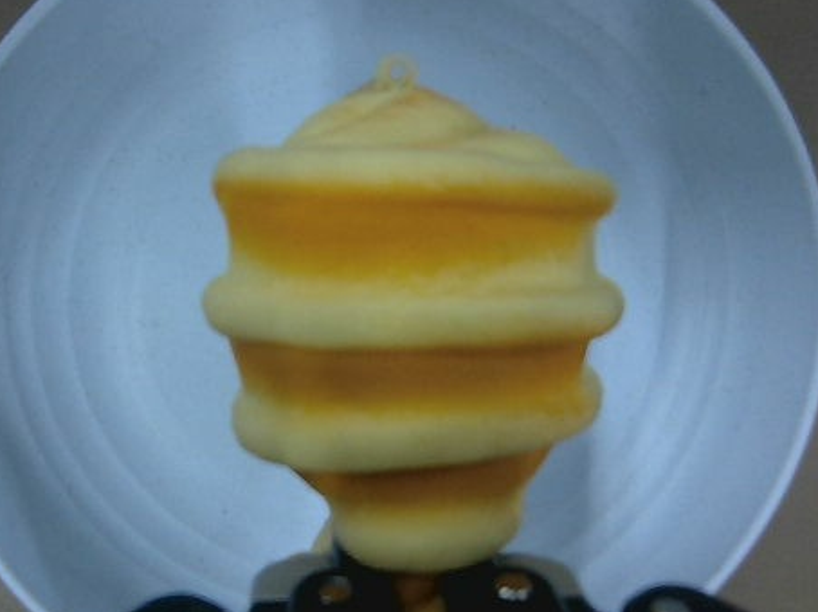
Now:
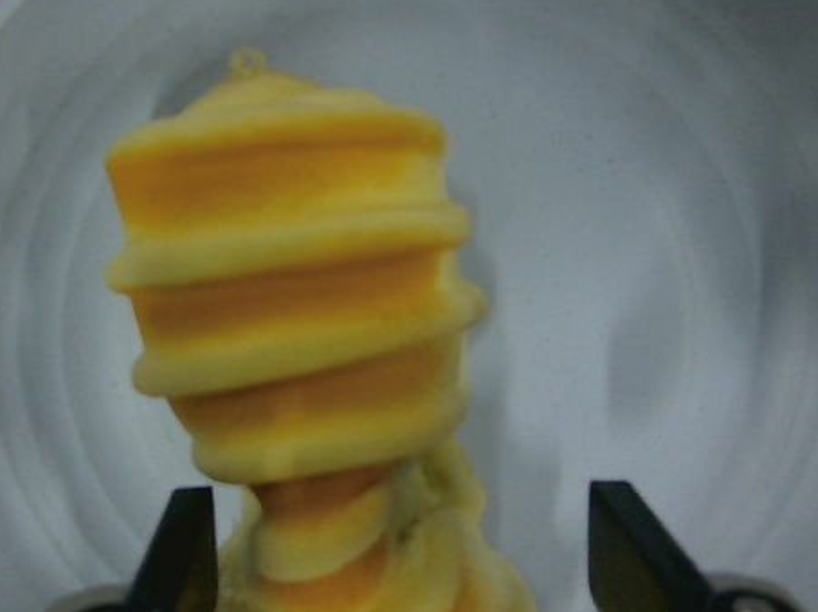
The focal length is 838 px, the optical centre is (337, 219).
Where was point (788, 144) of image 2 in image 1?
[688, 155]
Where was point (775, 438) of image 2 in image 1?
[682, 406]
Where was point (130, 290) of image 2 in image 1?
moved
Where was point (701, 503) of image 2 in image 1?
[621, 462]
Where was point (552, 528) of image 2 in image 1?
hidden
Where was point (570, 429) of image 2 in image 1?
hidden
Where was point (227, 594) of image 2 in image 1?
moved
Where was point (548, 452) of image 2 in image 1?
hidden
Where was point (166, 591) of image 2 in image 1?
on the gripper
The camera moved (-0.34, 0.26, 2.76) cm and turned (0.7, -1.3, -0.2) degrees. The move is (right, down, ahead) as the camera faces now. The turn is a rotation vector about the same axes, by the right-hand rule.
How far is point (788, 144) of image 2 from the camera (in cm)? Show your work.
Match in image 1: (688, 155)
Lens distortion: small
Without the rotation = (688, 155) rotated by (-0.7, 1.3, 0.2) degrees = (710, 166)
Parallax in x = 710 - 788 = -78 px
Pixels from centre = 710 - 337 = 373 px
Depth = (focal length × move right - pixels from centre × move ahead) / parallax = (838 × (-0.34) - 373 × 2.76) / (-78) = (-284.92 - 1029.48) / (-78) = -1314.4 / (-78) = 16.9 cm
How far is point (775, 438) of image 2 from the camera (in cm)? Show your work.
Match in image 1: (682, 406)
Lens distortion: small
Without the rotation = (682, 406) rotated by (-0.7, 1.3, 0.2) degrees = (705, 420)
Parallax in x = 705 - 775 = -70 px
Pixels from centre = 705 - 337 = 368 px
Depth = (focal length × move right - pixels from centre × move ahead) / parallax = (838 × (-0.34) - 368 × 2.76) / (-70) = (-284.92 - 1015.68) / (-70) = -1300.6 / (-70) = 18.6 cm
